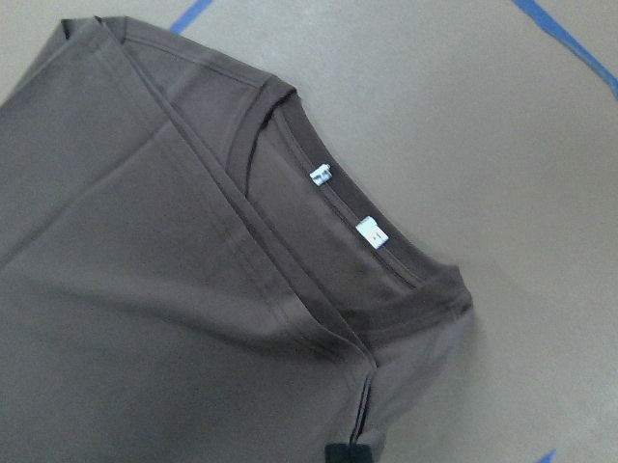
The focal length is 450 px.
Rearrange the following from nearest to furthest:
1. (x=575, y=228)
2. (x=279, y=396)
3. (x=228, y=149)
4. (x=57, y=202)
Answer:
(x=575, y=228)
(x=279, y=396)
(x=228, y=149)
(x=57, y=202)

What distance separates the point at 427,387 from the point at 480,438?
0.044 m

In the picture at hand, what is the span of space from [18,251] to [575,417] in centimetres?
42.1

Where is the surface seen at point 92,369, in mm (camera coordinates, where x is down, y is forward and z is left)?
(107, 342, 167)

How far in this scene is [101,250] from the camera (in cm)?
34.7

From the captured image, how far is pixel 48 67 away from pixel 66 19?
4.1cm

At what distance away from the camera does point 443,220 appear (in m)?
0.299

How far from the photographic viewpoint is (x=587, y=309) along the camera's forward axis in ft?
0.909

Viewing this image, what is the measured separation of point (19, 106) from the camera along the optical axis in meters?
0.372

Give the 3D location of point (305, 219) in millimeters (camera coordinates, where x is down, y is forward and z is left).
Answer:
(-8, 318, 3)

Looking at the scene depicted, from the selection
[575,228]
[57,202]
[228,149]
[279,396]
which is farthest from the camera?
[57,202]

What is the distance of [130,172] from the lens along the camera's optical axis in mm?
347

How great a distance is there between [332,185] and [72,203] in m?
0.208

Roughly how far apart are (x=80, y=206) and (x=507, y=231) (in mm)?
317

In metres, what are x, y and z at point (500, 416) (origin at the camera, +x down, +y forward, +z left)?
(0.118, 0.283, -0.121)

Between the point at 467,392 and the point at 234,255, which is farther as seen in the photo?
the point at 234,255

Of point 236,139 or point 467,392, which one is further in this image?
point 236,139

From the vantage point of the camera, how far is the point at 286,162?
32.4 centimetres

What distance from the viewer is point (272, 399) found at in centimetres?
31.3

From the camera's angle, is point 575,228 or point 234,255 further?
point 234,255

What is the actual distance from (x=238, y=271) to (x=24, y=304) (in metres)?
0.183

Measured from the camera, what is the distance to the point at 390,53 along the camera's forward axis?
1.029ft

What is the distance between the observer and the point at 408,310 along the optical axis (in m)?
0.297
